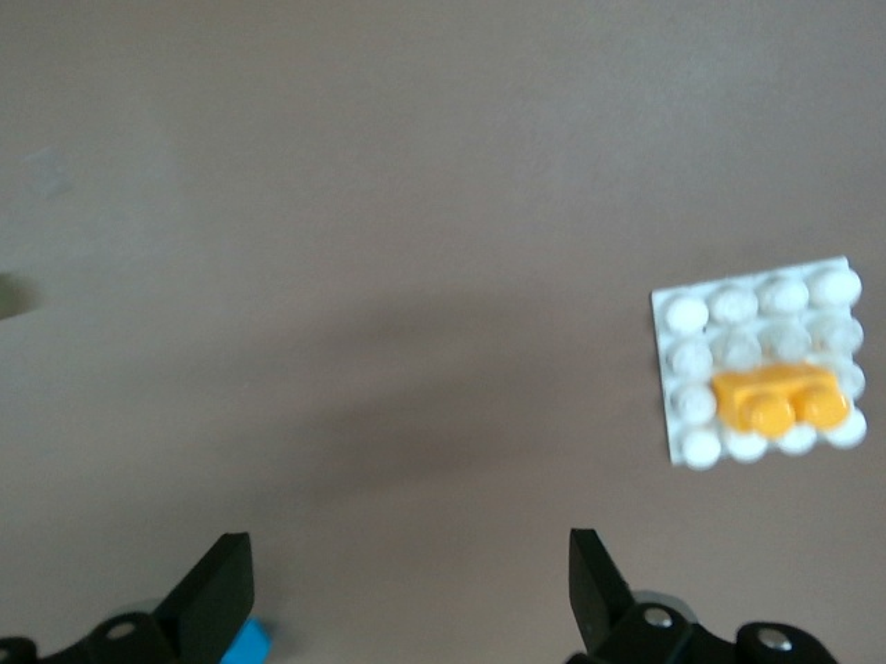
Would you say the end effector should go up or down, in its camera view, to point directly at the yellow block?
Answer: up
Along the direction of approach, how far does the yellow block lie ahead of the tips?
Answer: 6.4 inches
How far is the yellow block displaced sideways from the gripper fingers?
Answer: 8.3 inches right
